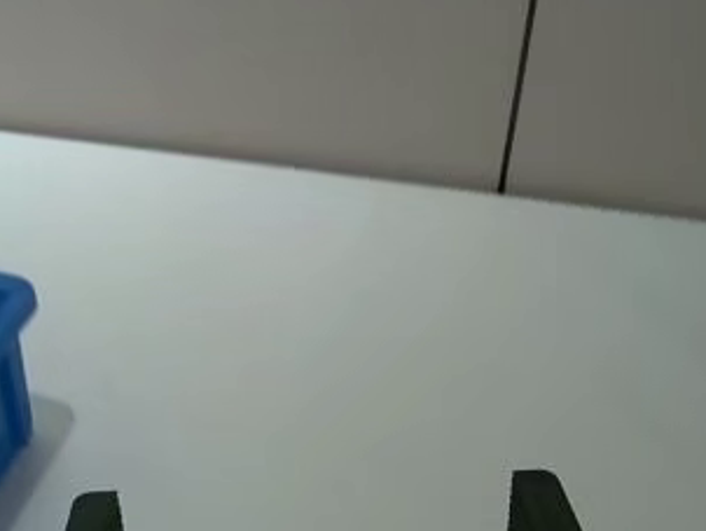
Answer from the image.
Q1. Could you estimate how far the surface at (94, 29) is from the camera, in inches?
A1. It's 22.4in away.

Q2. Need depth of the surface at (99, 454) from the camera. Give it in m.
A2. Looks like 0.378m.

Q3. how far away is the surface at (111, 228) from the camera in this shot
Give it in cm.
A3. I'd say 52.2cm.

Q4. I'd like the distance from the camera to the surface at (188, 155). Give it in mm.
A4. The camera is 606mm from the surface at (188, 155).

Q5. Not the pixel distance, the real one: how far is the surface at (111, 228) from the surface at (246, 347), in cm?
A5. Just about 13.2cm.

